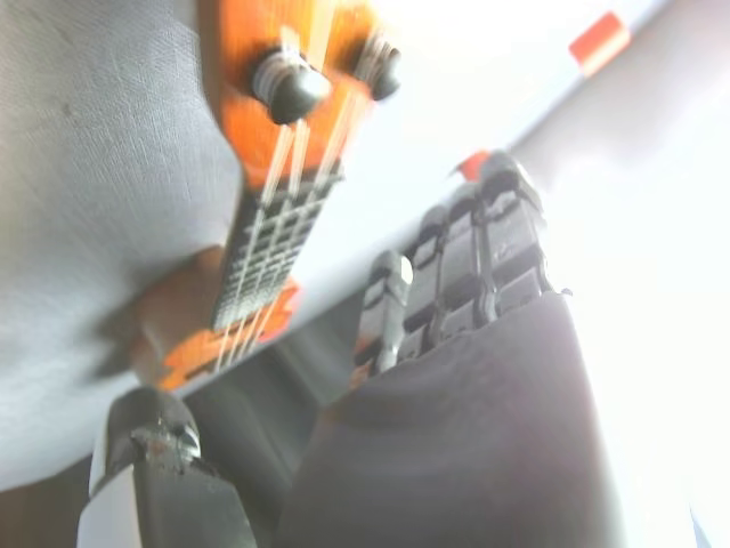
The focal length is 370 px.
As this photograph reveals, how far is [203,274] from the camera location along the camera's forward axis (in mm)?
173

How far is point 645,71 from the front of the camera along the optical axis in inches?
12.32

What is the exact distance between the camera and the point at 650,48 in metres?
0.302
